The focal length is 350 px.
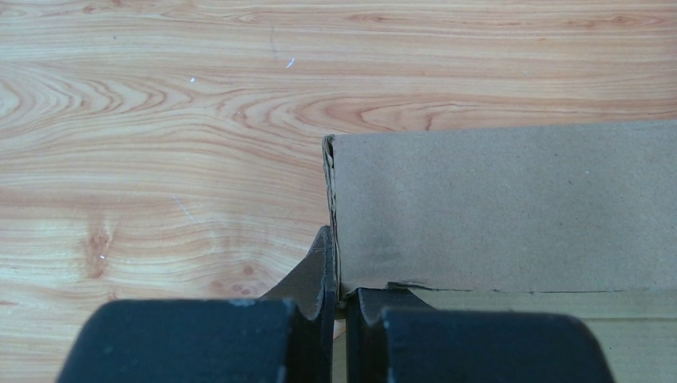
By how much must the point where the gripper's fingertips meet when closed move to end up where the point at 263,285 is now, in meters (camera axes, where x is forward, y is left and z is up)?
(0.037, 0.042, -0.031)

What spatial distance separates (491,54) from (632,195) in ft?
0.471

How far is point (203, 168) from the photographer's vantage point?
0.205 metres

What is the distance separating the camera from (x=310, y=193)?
19.6 centimetres

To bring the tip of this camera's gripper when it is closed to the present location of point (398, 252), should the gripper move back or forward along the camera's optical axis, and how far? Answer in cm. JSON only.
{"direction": "back", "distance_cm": 5.0}

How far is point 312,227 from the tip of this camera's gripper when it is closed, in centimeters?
4.5

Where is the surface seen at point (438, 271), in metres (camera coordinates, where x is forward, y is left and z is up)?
(0.097, -0.027, -0.022)

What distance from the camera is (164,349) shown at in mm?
30

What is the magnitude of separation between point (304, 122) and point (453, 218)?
0.430 feet

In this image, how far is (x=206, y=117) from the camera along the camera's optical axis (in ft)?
0.699

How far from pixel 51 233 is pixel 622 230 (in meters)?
0.273

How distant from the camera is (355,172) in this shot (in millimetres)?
105

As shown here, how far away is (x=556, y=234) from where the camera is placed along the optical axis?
92 mm

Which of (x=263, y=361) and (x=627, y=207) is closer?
(x=263, y=361)

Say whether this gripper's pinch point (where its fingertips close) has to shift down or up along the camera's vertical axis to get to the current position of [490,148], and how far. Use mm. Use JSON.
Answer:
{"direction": "up", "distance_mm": 31}

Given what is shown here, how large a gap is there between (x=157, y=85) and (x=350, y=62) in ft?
0.410

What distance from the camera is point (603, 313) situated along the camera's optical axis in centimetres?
16.7

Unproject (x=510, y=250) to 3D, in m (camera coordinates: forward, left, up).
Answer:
(0.094, -0.045, -0.015)

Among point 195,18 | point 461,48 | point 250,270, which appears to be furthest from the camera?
point 195,18

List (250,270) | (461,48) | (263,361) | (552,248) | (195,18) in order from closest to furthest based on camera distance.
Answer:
(263,361) < (552,248) < (250,270) < (461,48) < (195,18)

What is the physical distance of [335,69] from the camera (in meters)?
0.214

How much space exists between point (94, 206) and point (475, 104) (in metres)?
0.234

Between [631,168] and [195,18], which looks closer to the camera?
[631,168]

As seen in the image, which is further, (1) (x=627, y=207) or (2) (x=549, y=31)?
(2) (x=549, y=31)

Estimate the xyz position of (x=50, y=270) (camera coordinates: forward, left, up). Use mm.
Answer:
(198, 170, -44)

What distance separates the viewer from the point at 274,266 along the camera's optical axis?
7.40 inches

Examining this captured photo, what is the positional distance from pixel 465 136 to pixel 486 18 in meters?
0.151
